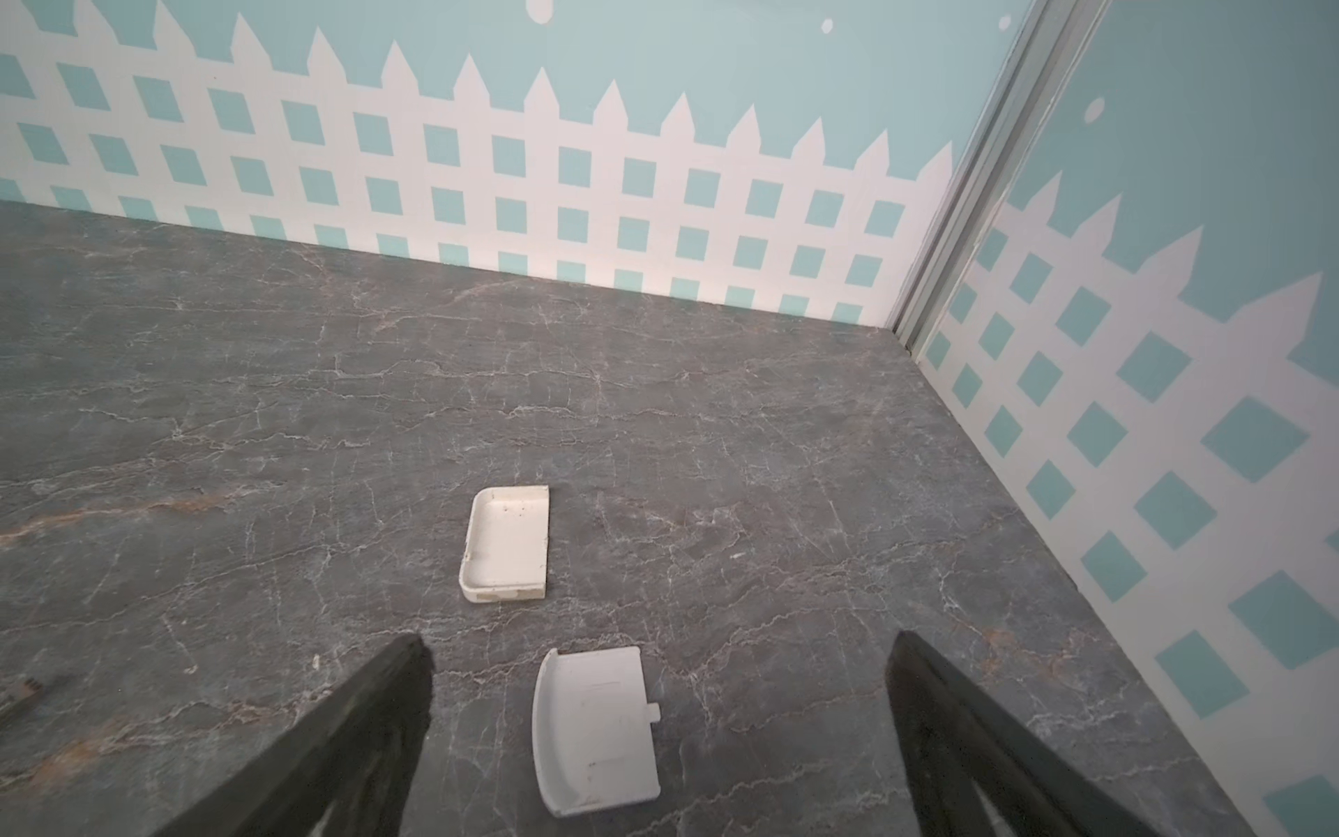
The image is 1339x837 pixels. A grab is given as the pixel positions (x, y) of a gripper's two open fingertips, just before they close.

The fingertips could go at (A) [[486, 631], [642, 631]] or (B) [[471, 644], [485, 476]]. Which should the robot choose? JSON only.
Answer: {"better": "B", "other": "misses"}

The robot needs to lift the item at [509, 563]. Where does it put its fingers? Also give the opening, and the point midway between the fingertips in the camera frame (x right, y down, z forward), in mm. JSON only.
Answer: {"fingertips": [[443, 549], [570, 543]], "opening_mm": 59, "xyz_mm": [-72, 66, 227]}

